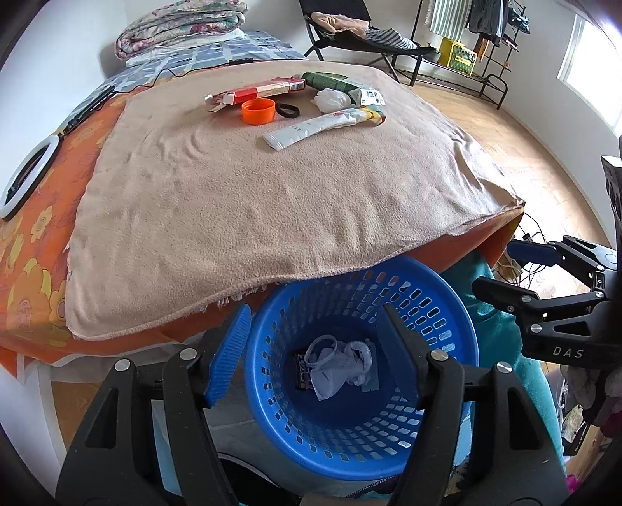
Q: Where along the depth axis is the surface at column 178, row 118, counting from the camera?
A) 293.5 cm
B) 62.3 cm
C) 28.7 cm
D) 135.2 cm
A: C)
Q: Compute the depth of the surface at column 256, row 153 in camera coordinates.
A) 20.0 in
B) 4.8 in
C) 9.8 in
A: C)
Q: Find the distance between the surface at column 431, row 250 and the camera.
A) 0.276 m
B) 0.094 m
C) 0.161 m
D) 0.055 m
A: A)
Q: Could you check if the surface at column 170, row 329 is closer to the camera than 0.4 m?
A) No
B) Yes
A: B)
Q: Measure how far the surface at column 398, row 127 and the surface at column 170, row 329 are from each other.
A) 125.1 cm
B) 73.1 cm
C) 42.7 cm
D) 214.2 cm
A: C)
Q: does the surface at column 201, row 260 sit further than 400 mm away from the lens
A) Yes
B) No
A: B)
